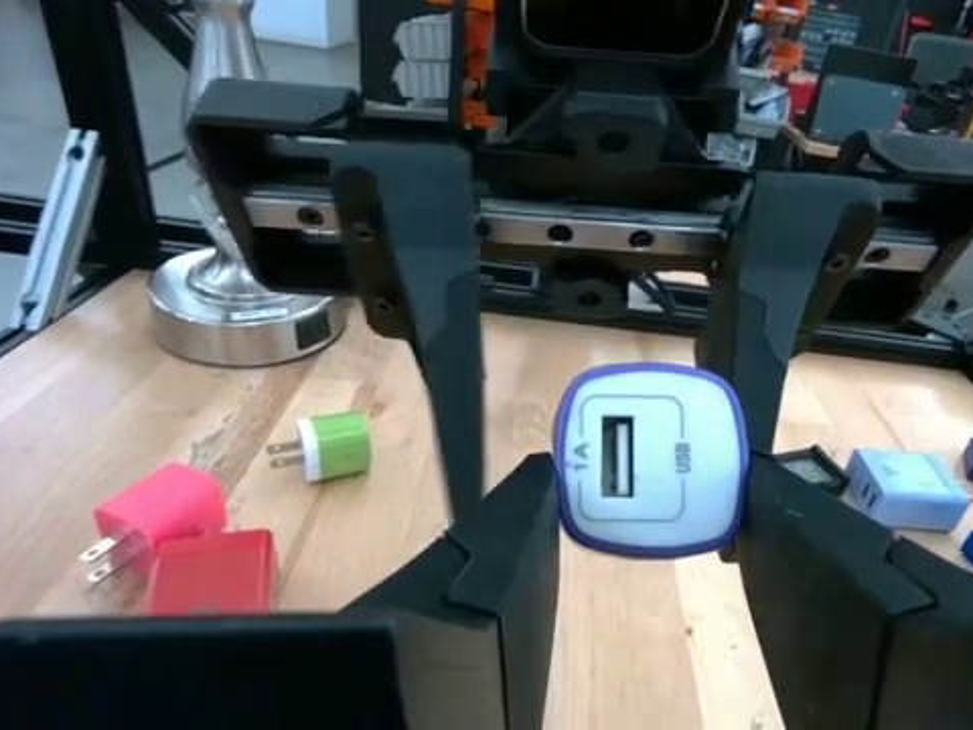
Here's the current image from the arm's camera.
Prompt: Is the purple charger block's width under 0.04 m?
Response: yes

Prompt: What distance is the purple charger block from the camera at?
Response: about 0.097 m

